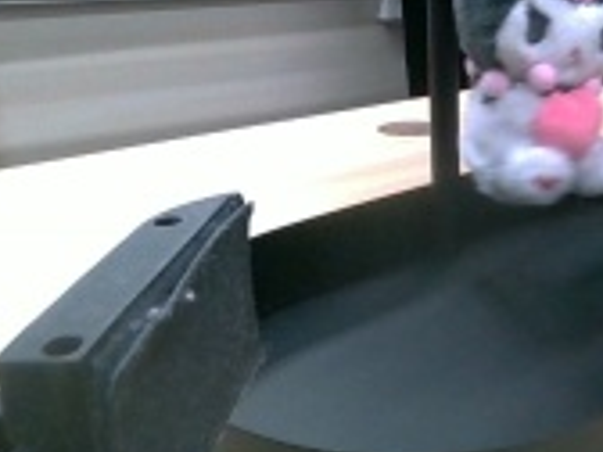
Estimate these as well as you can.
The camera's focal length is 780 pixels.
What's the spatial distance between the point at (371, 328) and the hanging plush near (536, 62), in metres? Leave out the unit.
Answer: 0.111
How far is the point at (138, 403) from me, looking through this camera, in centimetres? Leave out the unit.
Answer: 7.5
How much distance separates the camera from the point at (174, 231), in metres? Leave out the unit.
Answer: 0.092
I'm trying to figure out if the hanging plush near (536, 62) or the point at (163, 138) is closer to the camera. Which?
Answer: hanging plush near (536, 62)
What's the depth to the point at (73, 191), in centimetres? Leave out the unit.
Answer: 48.0
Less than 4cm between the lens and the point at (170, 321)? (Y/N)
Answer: N
